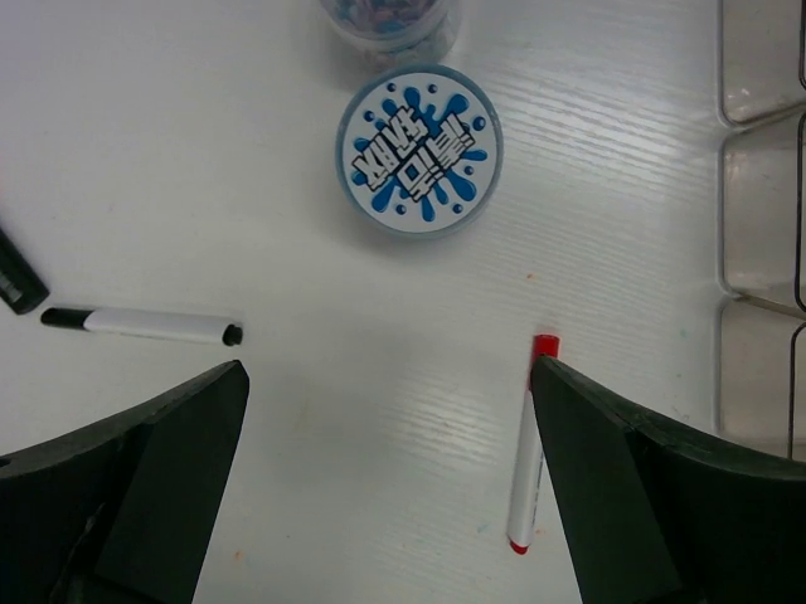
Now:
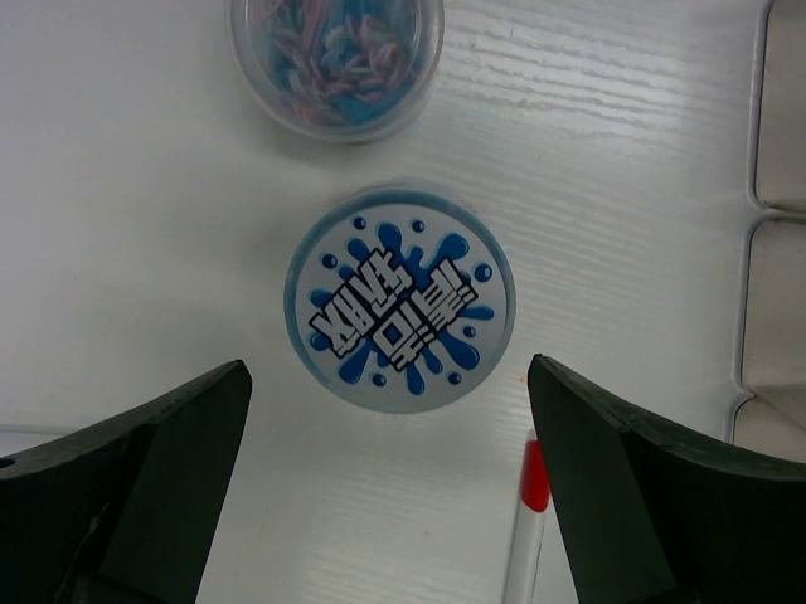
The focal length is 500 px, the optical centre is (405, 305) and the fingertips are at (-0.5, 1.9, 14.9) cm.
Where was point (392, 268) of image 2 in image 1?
[413, 120]
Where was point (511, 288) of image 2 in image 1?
[500, 137]
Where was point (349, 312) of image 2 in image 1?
[381, 155]
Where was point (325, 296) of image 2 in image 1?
[364, 142]
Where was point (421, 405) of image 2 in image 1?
[432, 230]
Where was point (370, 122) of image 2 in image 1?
[404, 29]
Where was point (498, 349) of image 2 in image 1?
[490, 184]
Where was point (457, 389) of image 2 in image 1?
[459, 217]
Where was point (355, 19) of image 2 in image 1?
out of view
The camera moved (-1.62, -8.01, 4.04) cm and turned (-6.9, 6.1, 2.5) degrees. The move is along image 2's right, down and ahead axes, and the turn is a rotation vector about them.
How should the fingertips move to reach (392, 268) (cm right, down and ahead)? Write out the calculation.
Same point in image 1: (413, 120)
Lens distortion: small
Without the rotation = (413, 120) rotated by (6.9, -6.1, -2.5) degrees = (349, 48)
Parallax in y = 48 - 268 = -220 px
Pixels from centre = 48 - 305 = -257 px
Depth = (focal length * move down - pixels from centre * move ahead) / parallax = (500 * (-8.01) - (-257) * 4.04) / (-220) = (-4005 - (-1038.28)) / (-220) = -2966.72 / (-220) = 13.5 cm
Right of the camera = (x - centre x) * depth / focal length = (392 - 405) * 13.5 / 500 = -0.4 cm
Down from the camera = (y - centre y) * depth / focal length = (268 - 305) * 13.5 / 500 = -1.0 cm
Offset = (right, down, depth) - fingertips = (-0.4, -1.0, 13.5) - (-0.5, 1.9, 14.9) = (0.1, -2.9, -1.4) cm
Would the fingertips close on that exact spot? no
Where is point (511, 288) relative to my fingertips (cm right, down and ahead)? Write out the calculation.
Same point in image 1: (500, 137)
Lens distortion: small
Without the rotation = (500, 137) rotated by (6.9, -6.1, -2.5) degrees = (440, 67)
Parallax in y = 67 - 288 = -221 px
Pixels from centre = 67 - 305 = -238 px
Depth = (focal length * move down - pixels from centre * move ahead) / parallax = (500 * (-8.01) - (-238) * 4.04) / (-221) = (-4005 - (-961.52)) / (-221) = -3043.48 / (-221) = 13.8 cm
Right of the camera = (x - centre x) * depth / focal length = (511 - 405) * 13.8 / 500 = 2.9 cm
Down from the camera = (y - centre y) * depth / focal length = (288 - 305) * 13.8 / 500 = -0.5 cm
Offset = (right, down, depth) - fingertips = (2.9, -0.5, 13.8) - (-0.5, 1.9, 14.9) = (3.4, -2.4, -1.1) cm
Would the fingertips close on that exact spot? no
